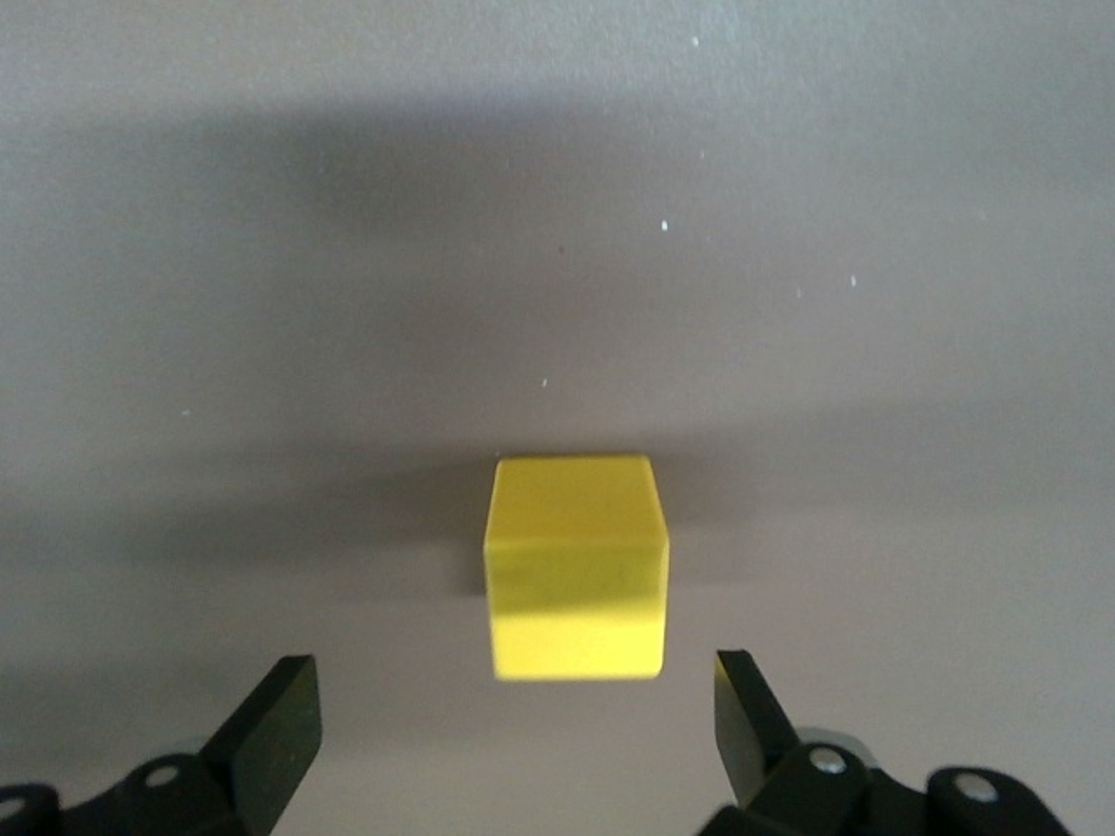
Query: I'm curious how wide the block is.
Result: roughly 5.0 cm
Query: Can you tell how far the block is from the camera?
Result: roughly 18.4 cm
